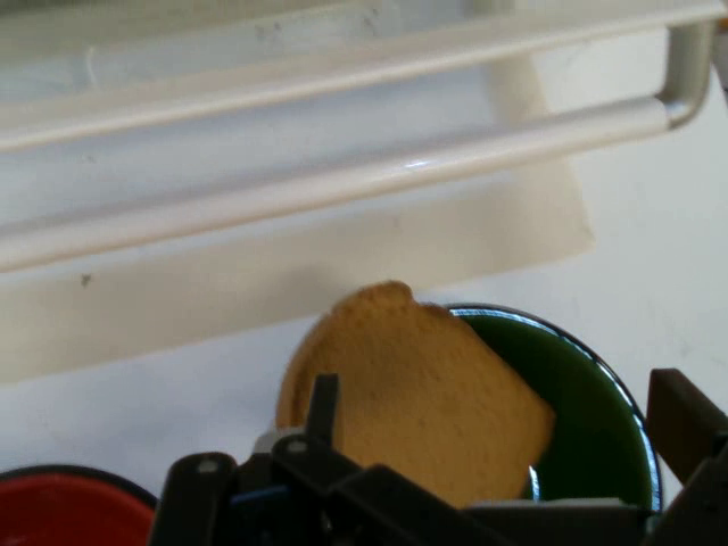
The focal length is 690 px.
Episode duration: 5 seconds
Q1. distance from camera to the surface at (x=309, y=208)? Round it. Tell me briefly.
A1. The surface at (x=309, y=208) sits about 31 centimeters away.

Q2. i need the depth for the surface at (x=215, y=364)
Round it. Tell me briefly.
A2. 38 centimeters from the camera.

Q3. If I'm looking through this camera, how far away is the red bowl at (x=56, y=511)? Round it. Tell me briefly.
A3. The camera is 35 centimeters from the red bowl at (x=56, y=511).

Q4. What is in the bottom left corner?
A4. Part of a red bowl

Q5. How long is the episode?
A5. 5 seconds

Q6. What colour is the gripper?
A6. The gripper is black.

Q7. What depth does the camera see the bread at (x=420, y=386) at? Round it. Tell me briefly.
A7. About 31 centimeters from the camera.

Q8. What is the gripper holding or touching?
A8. It seems to be at the brown, bread-like piece, but contact isn't clear.

